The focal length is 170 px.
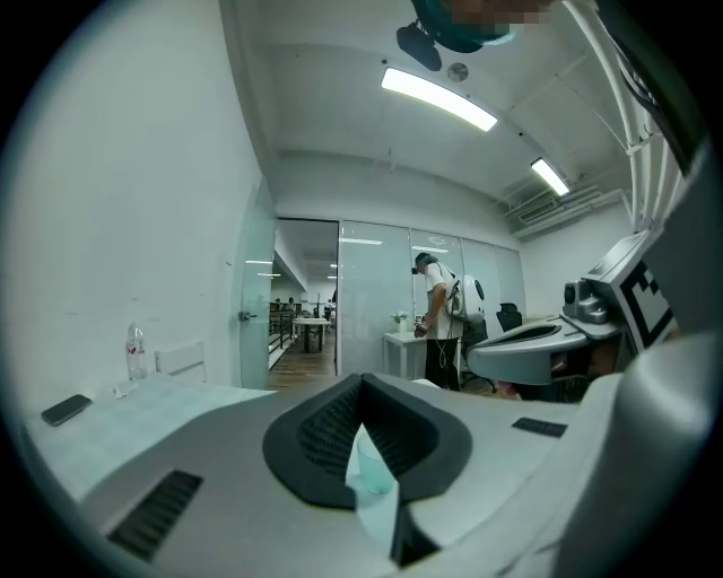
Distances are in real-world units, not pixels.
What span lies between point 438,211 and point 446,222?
0.251 m

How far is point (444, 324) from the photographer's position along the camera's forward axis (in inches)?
58.48

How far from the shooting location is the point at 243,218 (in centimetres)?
125.8

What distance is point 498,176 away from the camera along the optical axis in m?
2.326

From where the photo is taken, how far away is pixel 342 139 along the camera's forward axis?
195.7cm

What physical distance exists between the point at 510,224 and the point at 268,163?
5.402 m

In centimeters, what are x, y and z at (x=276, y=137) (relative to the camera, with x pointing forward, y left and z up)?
(176.6, 116.0, 208.2)

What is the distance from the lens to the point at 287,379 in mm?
2270

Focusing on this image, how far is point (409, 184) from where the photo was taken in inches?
106.97

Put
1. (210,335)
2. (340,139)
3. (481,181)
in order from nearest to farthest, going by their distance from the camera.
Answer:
(210,335), (340,139), (481,181)

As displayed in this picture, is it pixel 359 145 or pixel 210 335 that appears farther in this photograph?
pixel 359 145

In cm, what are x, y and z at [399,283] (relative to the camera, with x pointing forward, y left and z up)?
(239.0, -55.9, 4.5)

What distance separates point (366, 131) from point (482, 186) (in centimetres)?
249.2

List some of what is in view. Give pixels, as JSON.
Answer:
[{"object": "cup", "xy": [371, 470]}]

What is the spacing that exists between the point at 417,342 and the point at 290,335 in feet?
13.720

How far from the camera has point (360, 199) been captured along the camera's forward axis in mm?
2454

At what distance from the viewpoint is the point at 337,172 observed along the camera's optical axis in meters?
2.415
